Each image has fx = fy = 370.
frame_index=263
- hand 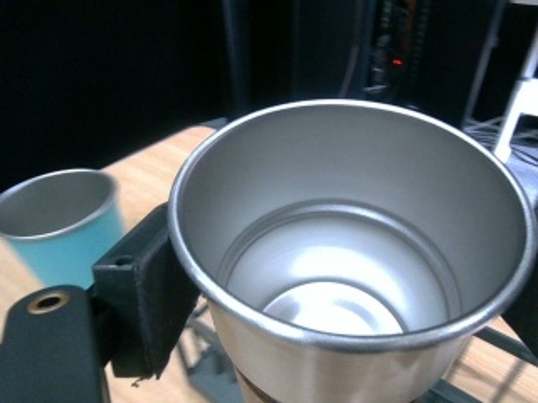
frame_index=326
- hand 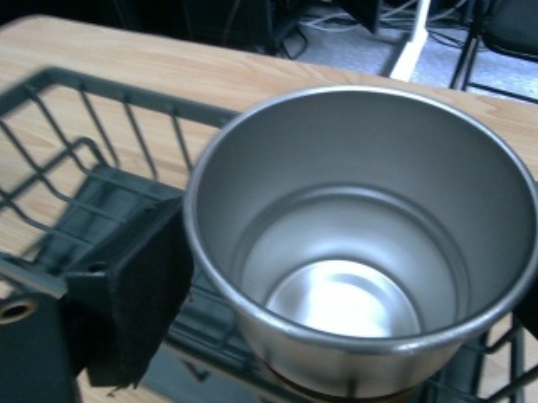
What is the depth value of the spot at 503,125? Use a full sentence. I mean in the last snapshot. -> Measured from the camera, the spot at 503,125 is 0.290m away.
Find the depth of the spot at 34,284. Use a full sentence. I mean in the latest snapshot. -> The spot at 34,284 is at a depth of 0.098m.
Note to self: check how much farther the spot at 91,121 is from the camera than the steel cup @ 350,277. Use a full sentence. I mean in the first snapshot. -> The depth gap between the steel cup @ 350,277 and the farther spot at 91,121 is 1.084m.
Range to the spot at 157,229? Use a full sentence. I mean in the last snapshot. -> The distance from the camera to the spot at 157,229 is 0.075m.
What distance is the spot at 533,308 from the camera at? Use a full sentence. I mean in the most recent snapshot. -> The camera's distance to the spot at 533,308 comes out to 0.071m.
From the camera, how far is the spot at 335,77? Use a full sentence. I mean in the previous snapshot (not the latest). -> The z-distance from the camera to the spot at 335,77 is 1.431m.
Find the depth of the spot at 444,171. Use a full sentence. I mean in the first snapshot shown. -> Seen from the camera, the spot at 444,171 lies at a depth of 0.097m.
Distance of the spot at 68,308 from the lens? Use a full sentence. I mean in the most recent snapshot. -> The spot at 68,308 sits 0.064m from the camera.
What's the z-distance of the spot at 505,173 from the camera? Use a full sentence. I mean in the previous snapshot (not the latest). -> The estimated depth of the spot at 505,173 from the camera is 0.078m.
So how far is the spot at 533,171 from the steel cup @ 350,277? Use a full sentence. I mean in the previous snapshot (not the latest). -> A string stretched from the spot at 533,171 to the steel cup @ 350,277 would measure 1.820m.
